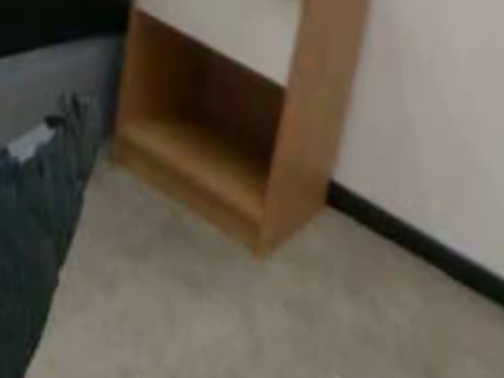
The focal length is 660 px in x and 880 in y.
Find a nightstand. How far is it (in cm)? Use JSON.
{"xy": [243, 33], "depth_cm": 127.5}
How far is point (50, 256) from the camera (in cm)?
10.5
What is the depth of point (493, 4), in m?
1.401
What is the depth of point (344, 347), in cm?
119.9
